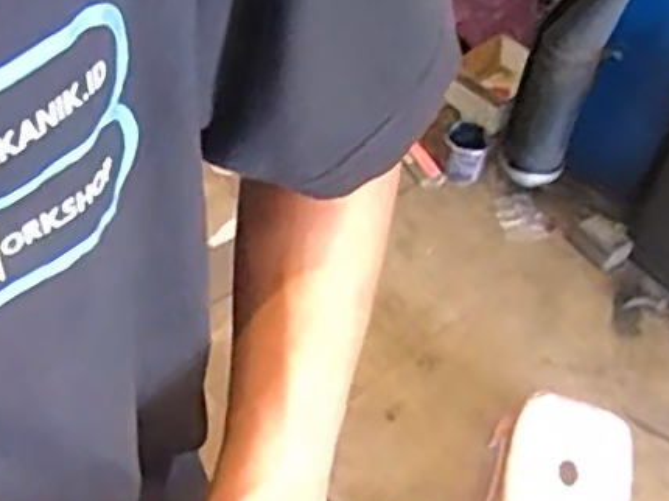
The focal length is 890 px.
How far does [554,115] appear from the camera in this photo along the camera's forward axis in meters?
1.921

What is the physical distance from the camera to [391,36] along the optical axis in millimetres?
315

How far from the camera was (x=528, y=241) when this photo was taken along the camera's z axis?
203.9 cm

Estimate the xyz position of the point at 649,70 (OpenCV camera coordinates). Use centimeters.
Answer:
(60.2, -34.8, 182.4)

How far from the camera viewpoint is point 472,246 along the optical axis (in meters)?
1.856

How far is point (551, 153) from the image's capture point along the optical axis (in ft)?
6.461

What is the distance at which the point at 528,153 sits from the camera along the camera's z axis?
2001 millimetres

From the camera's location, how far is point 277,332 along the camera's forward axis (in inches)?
14.15

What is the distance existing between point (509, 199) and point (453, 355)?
1.559 feet

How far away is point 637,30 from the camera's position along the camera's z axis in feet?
6.038

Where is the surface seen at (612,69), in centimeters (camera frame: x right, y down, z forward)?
(55.6, -36.8, 190.4)

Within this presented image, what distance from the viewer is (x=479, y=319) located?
1783 millimetres

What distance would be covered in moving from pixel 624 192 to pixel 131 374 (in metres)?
1.791

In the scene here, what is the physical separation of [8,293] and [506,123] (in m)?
1.923

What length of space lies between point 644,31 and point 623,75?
100 millimetres

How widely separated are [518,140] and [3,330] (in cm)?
185.3

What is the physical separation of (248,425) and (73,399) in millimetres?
79

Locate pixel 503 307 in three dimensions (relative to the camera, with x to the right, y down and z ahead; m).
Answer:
(0.320, 0.111, 1.782)
